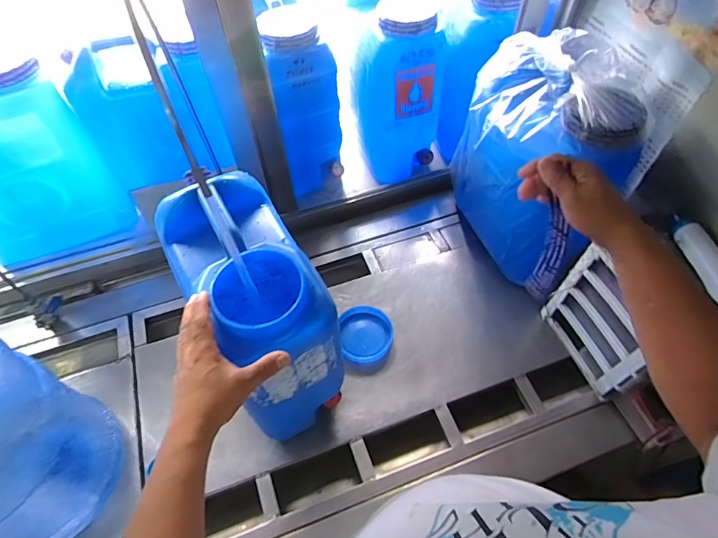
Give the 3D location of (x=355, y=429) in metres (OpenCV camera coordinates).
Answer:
(-0.005, 0.293, 0.816)

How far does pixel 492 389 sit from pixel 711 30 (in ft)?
2.172

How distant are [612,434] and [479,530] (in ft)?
1.928

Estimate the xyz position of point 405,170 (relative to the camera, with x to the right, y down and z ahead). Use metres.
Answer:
(0.118, -0.247, 1.124)

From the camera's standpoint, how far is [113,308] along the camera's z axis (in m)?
0.994

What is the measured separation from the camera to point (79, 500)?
694mm

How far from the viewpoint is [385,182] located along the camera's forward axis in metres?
1.146

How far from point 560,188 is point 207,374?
0.422 meters

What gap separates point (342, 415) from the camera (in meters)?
0.828

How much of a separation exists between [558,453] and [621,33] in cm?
75.1

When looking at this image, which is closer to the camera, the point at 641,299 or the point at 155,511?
the point at 155,511

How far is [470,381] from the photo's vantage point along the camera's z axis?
84.5cm

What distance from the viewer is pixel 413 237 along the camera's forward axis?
1.060m

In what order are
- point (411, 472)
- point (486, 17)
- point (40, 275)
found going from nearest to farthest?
point (411, 472)
point (486, 17)
point (40, 275)

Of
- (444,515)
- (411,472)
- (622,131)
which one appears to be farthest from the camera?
(411,472)

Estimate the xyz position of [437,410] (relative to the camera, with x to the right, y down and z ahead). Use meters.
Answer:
(0.146, 0.263, 0.828)

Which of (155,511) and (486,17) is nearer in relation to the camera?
(155,511)

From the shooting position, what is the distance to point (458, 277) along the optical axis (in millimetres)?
992

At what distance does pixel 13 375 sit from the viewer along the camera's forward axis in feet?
1.861

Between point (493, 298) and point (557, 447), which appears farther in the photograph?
point (493, 298)

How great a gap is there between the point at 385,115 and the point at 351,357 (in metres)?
0.527

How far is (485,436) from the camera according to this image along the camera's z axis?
0.813m

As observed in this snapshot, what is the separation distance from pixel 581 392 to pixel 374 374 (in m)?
0.399
